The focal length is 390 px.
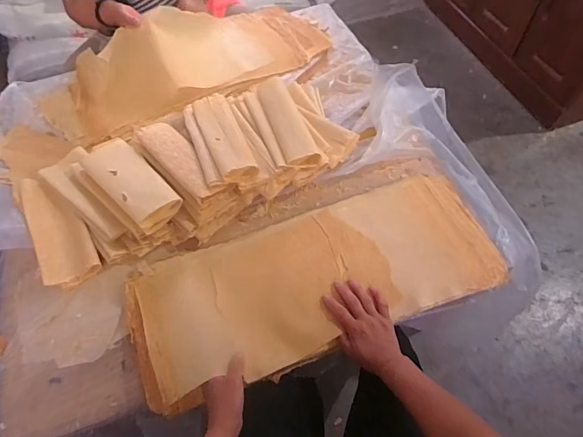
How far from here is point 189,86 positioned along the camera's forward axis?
3.511 feet

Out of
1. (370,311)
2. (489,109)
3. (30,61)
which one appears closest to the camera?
(370,311)

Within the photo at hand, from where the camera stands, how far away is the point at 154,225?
767mm

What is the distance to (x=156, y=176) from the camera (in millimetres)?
818

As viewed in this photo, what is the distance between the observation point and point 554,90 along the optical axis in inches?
59.04

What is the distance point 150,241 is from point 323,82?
0.624 metres

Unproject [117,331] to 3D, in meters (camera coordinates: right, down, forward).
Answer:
(-0.334, 0.218, 0.742)

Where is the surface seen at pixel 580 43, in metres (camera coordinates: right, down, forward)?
(1.013, -0.615, 1.351)

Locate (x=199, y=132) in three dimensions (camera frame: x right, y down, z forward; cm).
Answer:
(-20.9, -19.6, 87.2)

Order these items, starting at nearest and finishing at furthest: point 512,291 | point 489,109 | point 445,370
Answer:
point 512,291, point 445,370, point 489,109

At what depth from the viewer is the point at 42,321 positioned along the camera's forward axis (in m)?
0.763

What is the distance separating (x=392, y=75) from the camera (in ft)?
2.985

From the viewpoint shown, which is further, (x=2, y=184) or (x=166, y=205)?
(x=2, y=184)

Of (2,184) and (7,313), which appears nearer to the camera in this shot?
(7,313)

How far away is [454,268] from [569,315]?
2.305 feet

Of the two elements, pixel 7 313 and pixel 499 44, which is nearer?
pixel 7 313

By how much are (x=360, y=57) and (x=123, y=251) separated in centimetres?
81.5

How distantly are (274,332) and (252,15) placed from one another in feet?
3.357

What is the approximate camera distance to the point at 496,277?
29.62 inches

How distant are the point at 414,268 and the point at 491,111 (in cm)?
121.7

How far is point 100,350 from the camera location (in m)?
0.727

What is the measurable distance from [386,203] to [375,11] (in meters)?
1.597

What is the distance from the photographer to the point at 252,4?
1.950m
